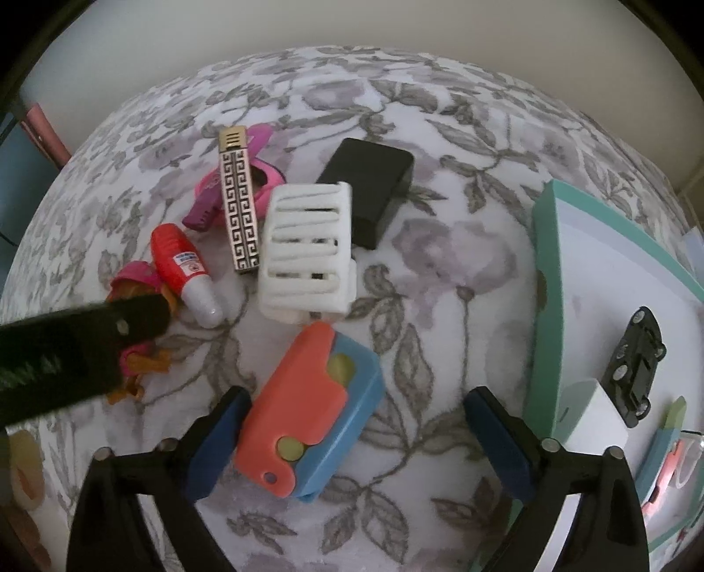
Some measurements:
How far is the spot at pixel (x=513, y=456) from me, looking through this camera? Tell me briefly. Relative to the camera, the spot at pixel (x=513, y=456) sits at a depth of 6.6 centimetres.
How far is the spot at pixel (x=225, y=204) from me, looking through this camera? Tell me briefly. Relative to the camera, the spot at pixel (x=225, y=204) sits at a depth of 11.0 centimetres.
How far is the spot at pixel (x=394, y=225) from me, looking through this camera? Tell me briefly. Relative to the camera, the spot at pixel (x=394, y=225) sits at a depth of 13.8 centimetres.
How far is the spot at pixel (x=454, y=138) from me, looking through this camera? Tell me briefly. Relative to the camera, the spot at pixel (x=454, y=138) sits at a depth of 16.2 centimetres.
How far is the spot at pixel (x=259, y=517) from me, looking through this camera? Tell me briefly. Relative to the camera, the spot at pixel (x=259, y=517) sits at a depth of 9.3 centimetres.
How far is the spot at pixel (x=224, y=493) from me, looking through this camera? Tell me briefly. Relative to the camera, the spot at pixel (x=224, y=493) sits at a depth of 9.7 centimetres.
